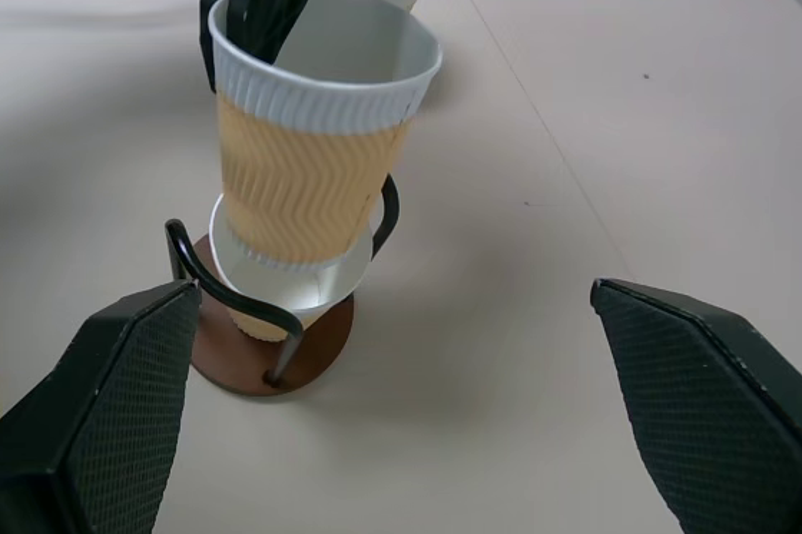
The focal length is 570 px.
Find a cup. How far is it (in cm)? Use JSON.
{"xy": [315, 120], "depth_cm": 15.5}
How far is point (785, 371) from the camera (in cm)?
6.8
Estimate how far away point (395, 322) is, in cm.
33.2
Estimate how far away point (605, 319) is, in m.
0.101
